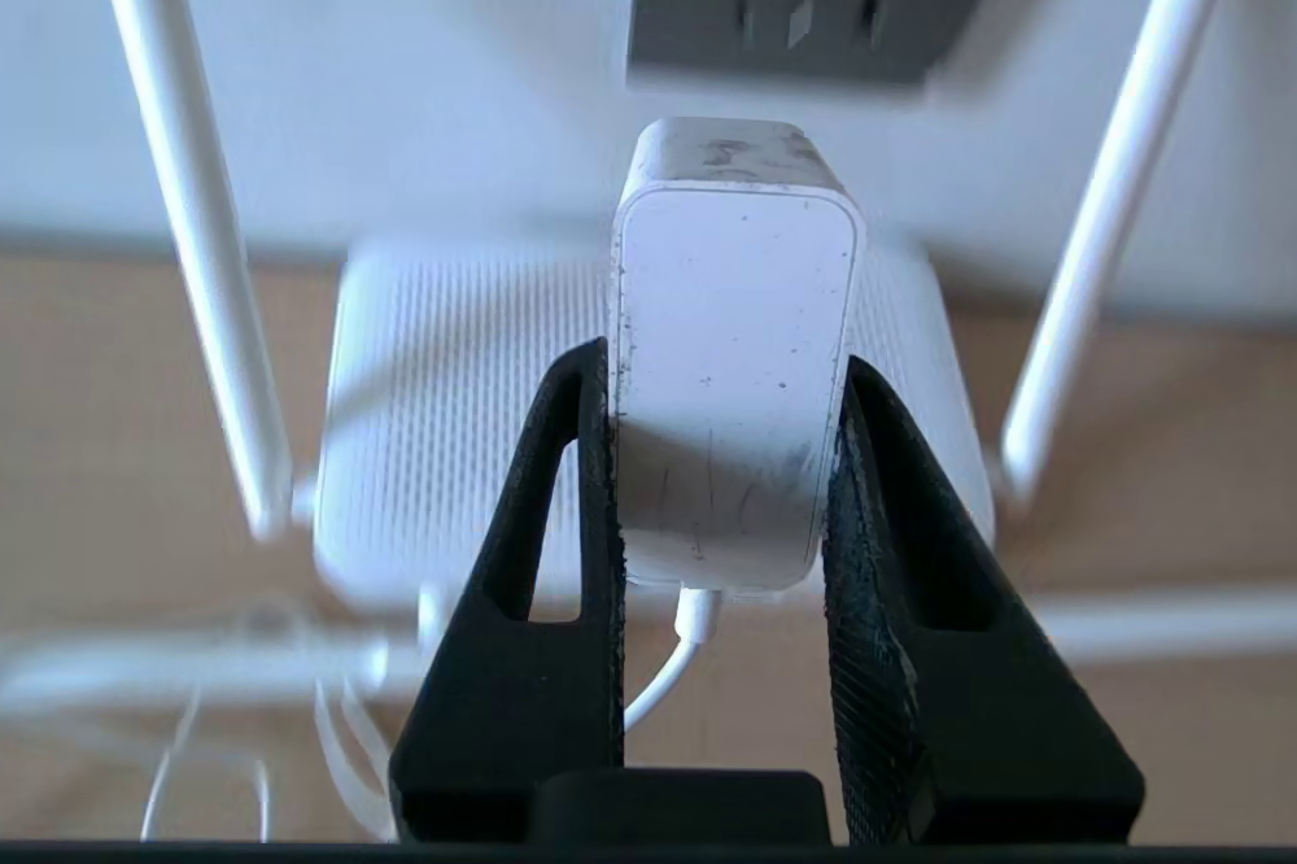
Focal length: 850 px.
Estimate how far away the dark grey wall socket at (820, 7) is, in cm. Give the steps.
Actual size ≈ 9.3 cm
Opposite edges: (633, 7), (974, 7)
Size in the image = 974 - 633 = 341 px
Depth = focal length × actual size / size in the image = 850 × 9.3 / 341 = 23.2 cm
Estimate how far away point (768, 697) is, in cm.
27.7
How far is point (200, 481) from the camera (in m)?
0.30
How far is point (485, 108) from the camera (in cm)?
27.3
